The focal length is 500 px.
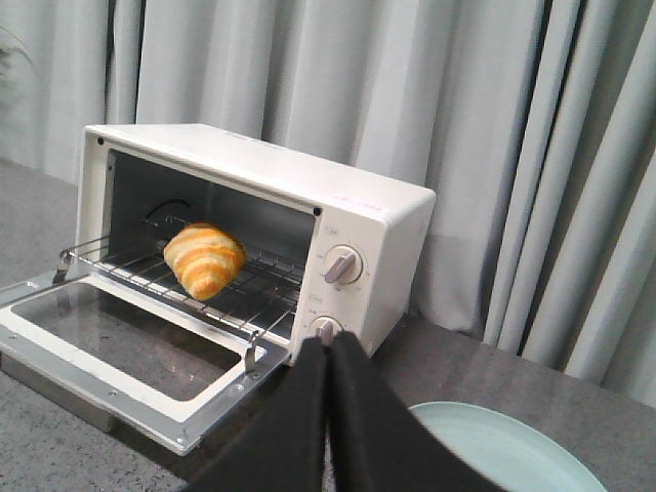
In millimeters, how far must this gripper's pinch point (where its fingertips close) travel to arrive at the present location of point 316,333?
360

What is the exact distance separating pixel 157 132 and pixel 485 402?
0.493 m

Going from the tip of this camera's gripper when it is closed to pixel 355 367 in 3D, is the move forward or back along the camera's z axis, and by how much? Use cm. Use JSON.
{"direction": "back", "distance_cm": 2.3}

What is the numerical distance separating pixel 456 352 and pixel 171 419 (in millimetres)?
398

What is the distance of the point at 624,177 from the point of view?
2.033ft

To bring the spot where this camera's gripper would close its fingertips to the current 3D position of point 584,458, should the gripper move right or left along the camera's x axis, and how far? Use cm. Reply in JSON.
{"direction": "right", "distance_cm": 25.6}

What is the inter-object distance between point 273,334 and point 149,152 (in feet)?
0.758

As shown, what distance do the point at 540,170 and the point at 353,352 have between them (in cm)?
63.7

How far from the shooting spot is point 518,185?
67.4 cm

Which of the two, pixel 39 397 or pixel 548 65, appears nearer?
pixel 39 397

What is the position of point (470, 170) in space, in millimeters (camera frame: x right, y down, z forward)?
(196, -91, 708)

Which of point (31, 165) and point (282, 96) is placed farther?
point (31, 165)

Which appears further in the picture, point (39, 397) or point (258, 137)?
point (258, 137)

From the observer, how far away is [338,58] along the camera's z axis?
2.458 feet

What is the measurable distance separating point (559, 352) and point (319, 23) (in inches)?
22.60

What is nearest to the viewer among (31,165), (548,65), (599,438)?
(599,438)

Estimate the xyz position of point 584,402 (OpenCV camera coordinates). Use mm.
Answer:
(309, 204, 618)

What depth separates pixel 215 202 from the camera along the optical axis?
0.747 m

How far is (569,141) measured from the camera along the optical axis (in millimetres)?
633

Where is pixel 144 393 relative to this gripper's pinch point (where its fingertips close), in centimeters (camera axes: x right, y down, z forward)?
(-15.6, 9.9, 30.0)

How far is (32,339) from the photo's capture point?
0.454 m

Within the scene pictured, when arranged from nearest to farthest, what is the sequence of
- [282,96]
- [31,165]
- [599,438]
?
[599,438]
[282,96]
[31,165]

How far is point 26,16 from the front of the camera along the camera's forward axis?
95.8 cm

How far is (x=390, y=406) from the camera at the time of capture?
0.266 ft

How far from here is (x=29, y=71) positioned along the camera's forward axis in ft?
3.237

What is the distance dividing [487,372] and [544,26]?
44.3 cm

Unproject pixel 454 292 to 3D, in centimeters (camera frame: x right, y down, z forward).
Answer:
(18.3, 8.6, 74.9)
